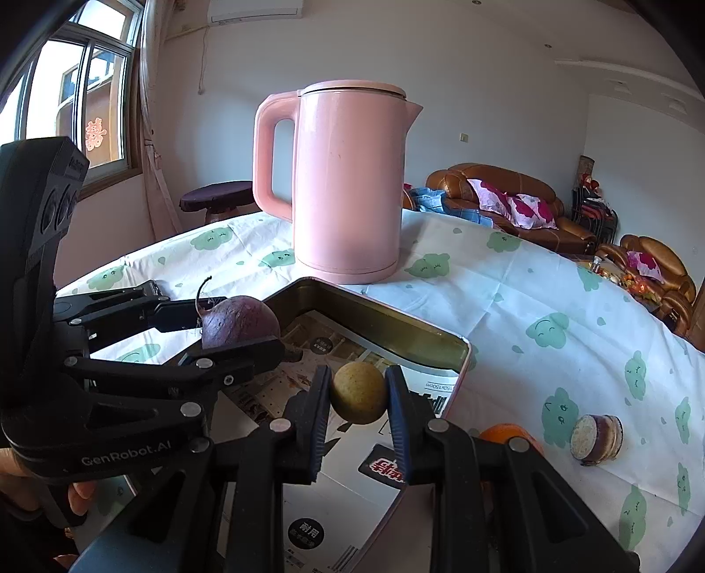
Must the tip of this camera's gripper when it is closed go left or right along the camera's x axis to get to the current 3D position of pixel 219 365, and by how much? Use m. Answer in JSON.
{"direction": "left", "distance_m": 0.058}

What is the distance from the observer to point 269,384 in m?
0.18

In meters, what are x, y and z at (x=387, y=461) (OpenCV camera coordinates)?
(0.019, 0.093, 0.141)

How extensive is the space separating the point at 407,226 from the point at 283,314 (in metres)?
0.25

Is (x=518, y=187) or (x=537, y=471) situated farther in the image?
(x=518, y=187)

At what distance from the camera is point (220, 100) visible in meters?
1.54

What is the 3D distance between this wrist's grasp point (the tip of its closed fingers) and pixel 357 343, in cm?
9.7

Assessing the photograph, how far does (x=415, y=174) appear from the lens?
2.39 meters

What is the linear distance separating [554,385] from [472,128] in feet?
9.75

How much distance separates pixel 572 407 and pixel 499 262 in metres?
0.20

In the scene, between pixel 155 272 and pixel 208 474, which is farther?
pixel 155 272

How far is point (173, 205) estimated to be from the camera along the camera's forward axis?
1.89 meters

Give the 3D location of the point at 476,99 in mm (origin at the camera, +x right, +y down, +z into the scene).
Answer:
(1266, -2145, 2026)

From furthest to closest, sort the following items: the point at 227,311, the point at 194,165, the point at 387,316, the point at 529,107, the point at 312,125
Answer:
the point at 529,107, the point at 194,165, the point at 312,125, the point at 387,316, the point at 227,311

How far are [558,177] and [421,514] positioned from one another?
4309 mm

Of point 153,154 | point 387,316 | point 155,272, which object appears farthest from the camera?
point 153,154

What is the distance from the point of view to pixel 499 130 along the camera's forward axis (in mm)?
2263

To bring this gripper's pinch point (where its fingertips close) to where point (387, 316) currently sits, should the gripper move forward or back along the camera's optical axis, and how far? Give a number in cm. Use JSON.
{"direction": "forward", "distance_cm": 7.5}

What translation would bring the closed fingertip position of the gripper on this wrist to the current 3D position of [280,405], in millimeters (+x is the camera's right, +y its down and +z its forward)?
(-52, 33, 42)

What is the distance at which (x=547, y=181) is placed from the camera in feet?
8.95

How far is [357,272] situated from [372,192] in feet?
0.30

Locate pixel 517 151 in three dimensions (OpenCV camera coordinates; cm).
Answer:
(192.7, -182.1, 243.5)

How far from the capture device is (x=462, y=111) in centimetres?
209.1

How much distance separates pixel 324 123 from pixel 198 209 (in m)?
1.75

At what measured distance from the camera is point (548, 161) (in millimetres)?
2578

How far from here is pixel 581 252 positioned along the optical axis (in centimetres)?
220.6
